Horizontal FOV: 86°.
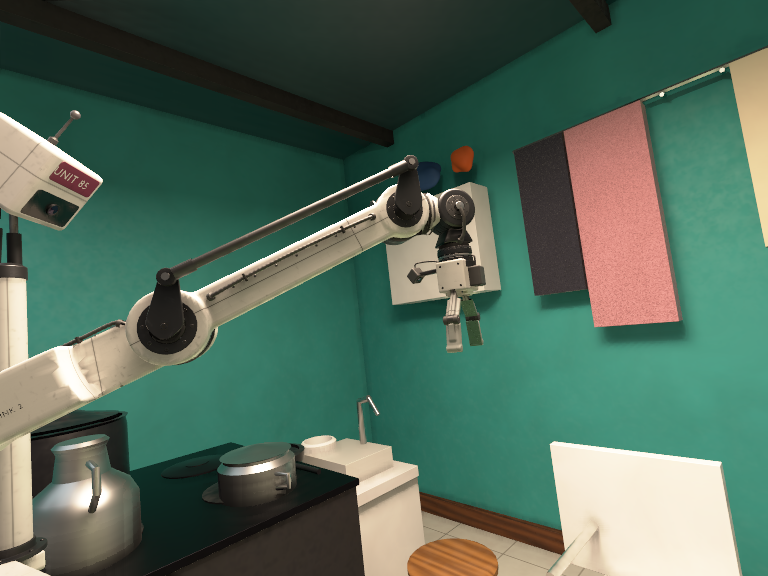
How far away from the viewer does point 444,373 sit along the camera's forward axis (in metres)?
2.949

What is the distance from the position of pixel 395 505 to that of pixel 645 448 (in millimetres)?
1292

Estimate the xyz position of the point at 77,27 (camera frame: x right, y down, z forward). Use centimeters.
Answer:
(-137.4, -116.8, 183.1)

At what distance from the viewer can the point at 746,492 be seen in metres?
1.793

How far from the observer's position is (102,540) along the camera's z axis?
3.610 ft

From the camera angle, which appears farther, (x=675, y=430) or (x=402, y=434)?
(x=402, y=434)

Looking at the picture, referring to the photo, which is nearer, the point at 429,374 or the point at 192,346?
the point at 192,346

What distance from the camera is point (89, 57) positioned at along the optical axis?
211.7 centimetres

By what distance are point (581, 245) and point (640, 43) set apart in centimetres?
104.1

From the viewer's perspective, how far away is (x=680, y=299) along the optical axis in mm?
1952

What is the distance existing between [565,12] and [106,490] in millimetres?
2870

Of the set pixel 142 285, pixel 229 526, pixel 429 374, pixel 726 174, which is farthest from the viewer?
pixel 429 374

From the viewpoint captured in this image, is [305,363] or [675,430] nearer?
[675,430]

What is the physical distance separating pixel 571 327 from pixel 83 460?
7.384 ft

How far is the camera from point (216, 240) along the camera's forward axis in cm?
279.5

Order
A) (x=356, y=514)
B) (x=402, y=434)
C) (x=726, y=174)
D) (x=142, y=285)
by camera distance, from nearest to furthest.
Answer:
(x=356, y=514) → (x=726, y=174) → (x=142, y=285) → (x=402, y=434)

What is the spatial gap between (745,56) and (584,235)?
0.932 meters

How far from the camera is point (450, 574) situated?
154.0 centimetres

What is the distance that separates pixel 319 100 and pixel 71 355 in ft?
8.321

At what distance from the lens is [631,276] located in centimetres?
196.5

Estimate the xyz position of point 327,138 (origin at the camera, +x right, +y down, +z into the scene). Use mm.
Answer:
(-455, -1204, 3290)

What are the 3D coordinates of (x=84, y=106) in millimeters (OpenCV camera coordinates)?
(-1732, -1050, 2362)

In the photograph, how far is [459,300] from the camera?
712mm
